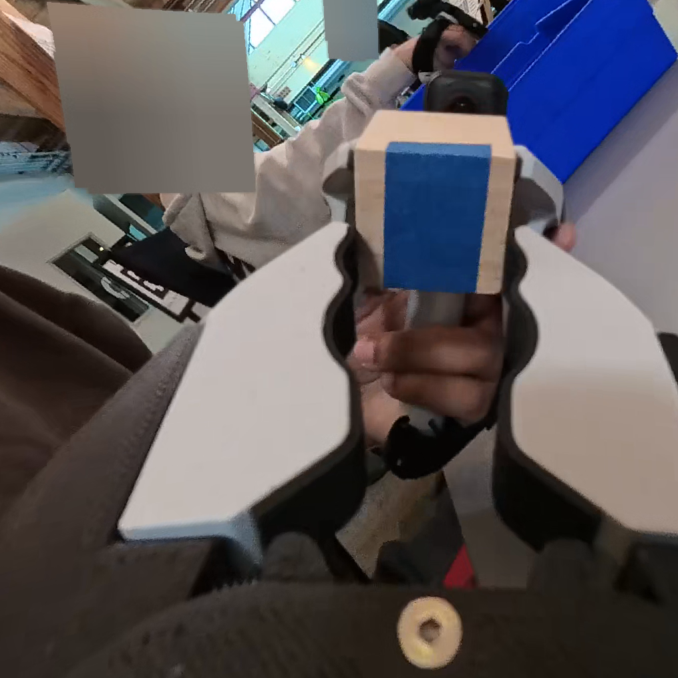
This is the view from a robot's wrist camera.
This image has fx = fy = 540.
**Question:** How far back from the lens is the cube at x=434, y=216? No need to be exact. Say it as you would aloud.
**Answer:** one hundred twenty-three millimetres

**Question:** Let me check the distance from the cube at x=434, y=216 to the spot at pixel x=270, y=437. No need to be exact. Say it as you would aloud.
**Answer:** sixty-eight millimetres

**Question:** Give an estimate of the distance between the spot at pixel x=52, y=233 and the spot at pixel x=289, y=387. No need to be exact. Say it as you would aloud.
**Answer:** five thousand four hundred forty-five millimetres

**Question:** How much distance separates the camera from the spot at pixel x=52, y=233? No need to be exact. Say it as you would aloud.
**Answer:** four thousand nine hundred twenty-three millimetres

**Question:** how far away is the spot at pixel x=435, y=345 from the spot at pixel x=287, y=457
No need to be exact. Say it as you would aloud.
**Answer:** one hundred fifty millimetres

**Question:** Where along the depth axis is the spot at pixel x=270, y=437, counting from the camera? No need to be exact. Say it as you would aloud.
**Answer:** seventy-nine millimetres

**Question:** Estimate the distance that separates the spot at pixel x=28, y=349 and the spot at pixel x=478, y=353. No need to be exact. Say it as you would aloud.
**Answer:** two hundred forty-six millimetres

